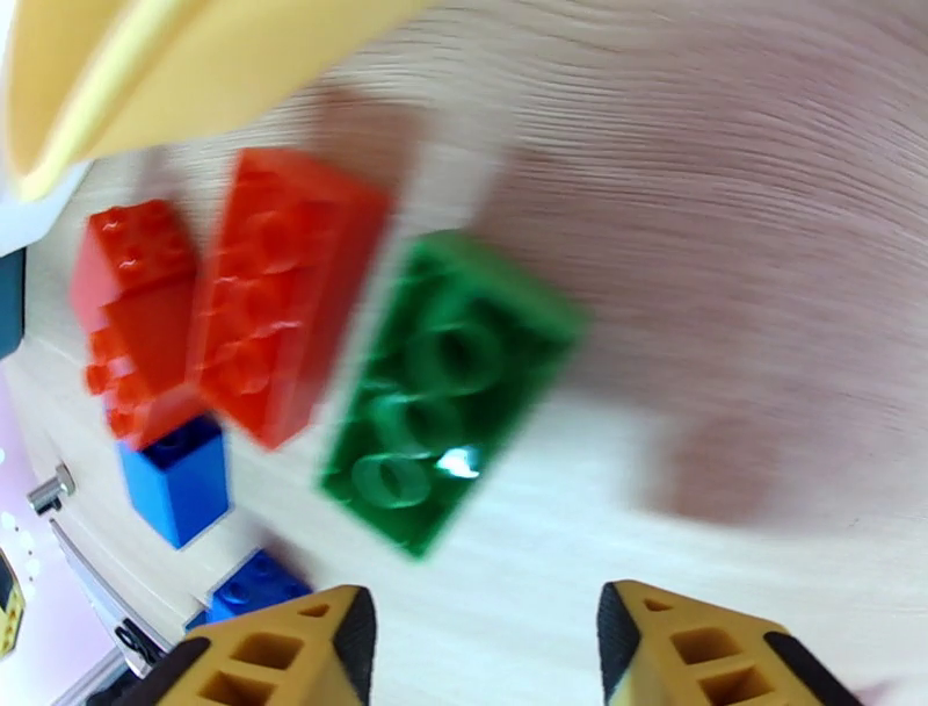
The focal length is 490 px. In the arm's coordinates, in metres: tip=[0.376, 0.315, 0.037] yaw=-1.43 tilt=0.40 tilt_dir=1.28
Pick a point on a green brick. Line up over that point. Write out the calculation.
Green brick: at (446, 389)
Where the gripper would land: (531, 529)
Error right in the picture ~ -0.011 m
Error up in the picture ~ 0.044 m
Picture right, in the arm's axes = (cos(yaw), sin(yaw)) = (cos(-1.43), sin(-1.43)) = (0.140, -0.990)
Picture up, in the arm's axes = (-sin(yaw), cos(yaw)) = (0.990, 0.140)
Move = error right * picture right + error up * picture up = -0.011 * (0.140, -0.990) + 0.044 * (0.990, 0.140) = (0.042, 0.017) m
New position = tip + move = (0.376, 0.315) + (0.042, 0.017) = (0.418, 0.332) m
Distance to move = sqrt(0.042**2 + 0.017**2) = 0.045 m
Already lined up (within 0.02 m)? 0.045 >= 0.02, so no
